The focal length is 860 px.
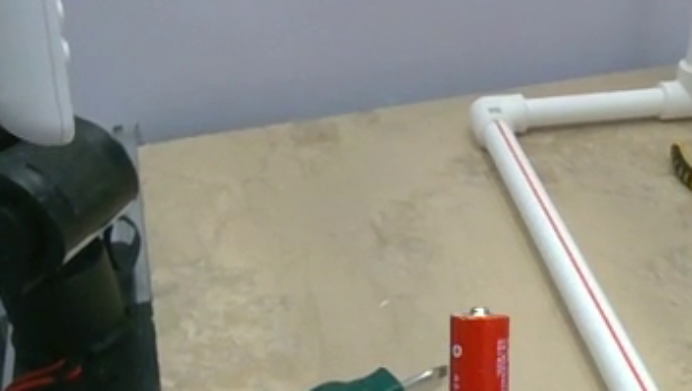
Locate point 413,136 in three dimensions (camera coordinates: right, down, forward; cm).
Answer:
(6.1, -5.0, 75.2)

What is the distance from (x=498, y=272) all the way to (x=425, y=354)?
0.313 ft

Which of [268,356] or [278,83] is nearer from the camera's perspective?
[268,356]

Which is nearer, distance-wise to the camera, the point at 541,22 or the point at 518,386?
the point at 518,386

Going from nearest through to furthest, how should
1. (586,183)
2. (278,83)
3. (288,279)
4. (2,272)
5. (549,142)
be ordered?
(2,272) → (288,279) → (586,183) → (549,142) → (278,83)

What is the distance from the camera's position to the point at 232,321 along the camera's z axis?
0.555 meters

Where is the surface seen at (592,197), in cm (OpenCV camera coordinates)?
(19.1, 0.1, 64.4)

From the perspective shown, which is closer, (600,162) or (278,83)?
(600,162)

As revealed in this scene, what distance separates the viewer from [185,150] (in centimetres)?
76.4

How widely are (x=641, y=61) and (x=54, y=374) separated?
64.6cm

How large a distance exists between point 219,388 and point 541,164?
33.3 centimetres

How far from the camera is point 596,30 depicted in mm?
851

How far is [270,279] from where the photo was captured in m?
0.588

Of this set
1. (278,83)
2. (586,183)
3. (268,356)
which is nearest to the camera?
(268,356)

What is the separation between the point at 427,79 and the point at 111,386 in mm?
451

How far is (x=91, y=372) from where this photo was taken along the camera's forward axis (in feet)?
1.701

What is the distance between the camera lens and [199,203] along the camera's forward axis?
2.242 feet

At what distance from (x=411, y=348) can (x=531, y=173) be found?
195 millimetres

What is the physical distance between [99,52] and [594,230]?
1.436 ft

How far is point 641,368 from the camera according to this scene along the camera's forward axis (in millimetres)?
445

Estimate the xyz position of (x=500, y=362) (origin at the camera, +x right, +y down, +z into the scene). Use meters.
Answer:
(0.025, 0.028, 0.137)

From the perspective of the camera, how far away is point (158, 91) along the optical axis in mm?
793

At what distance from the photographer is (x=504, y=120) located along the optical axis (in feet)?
2.368
